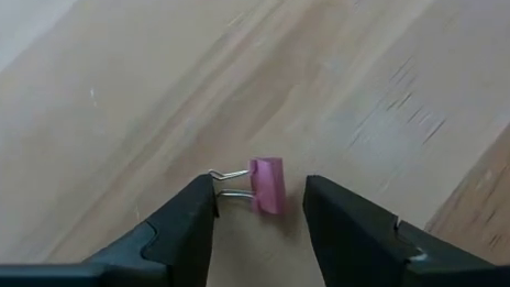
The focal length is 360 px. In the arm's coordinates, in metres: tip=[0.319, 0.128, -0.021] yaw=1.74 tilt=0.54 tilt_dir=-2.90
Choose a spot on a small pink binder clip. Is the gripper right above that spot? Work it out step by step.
Small pink binder clip: at (264, 186)
Going straight down, the gripper lands at: (266, 193)
Gap right in the image ≈ -0.001 m
Gap up in the image ≈ 0.002 m
Image right, in the arm's axes = (cos(yaw), sin(yaw)) = (cos(1.74), sin(1.74)) = (-0.168, 0.986)
Image up, in the arm's axes = (-sin(yaw), cos(yaw)) = (-0.986, -0.168)
Move = gap right × image right + gap up × image up = -0.001 × (-0.168, 0.986) + 0.002 × (-0.986, -0.168) = (-0.002, -0.001) m
Goal = tip + move = (0.319, 0.128) + (-0.002, -0.001) = (0.317, 0.127) m
Distance to move = √((-0.002)² + (-0.001)²) = 0.002 m
Lined up (within 0.02 m)? 0.002 < 0.02, so yes
